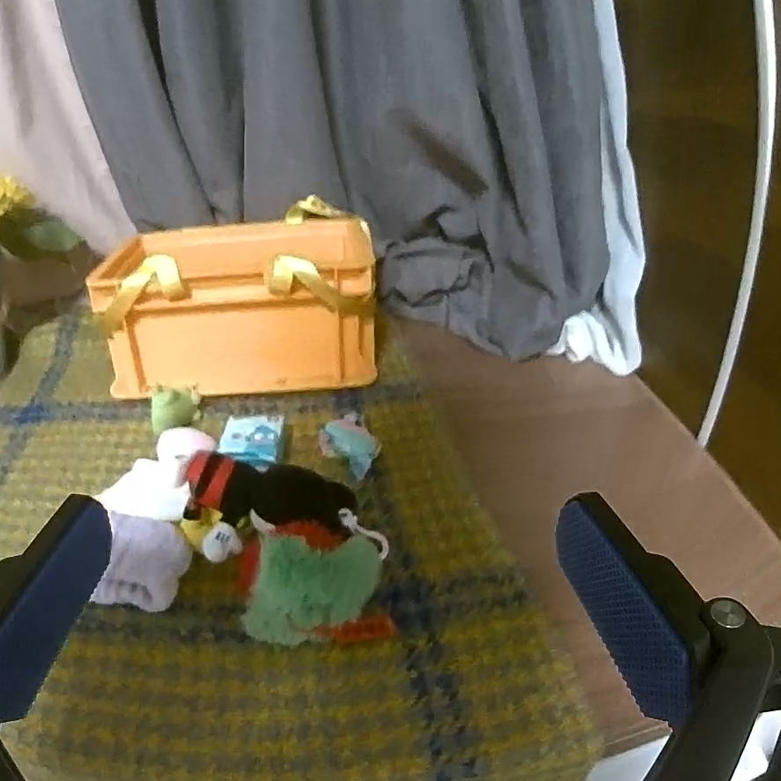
Measuring distance in pixels from the image's bottom edge, which of the blue pouch or the green fuzzy toy at pixel (314, 582) is farther?
The blue pouch.
To keep a napkin apart from the blue pouch, which side of the photo, right or left, should it be placed on?
Right.
To put the orange crate at pixel (244, 318) dead centre, is aiming the camera a bit more to the left the correct fix?
Yes.
If the photo is rotated 90 degrees clockwise, which ends up farther left: the green fuzzy toy at pixel (314, 582) or the blue pouch?
The green fuzzy toy.
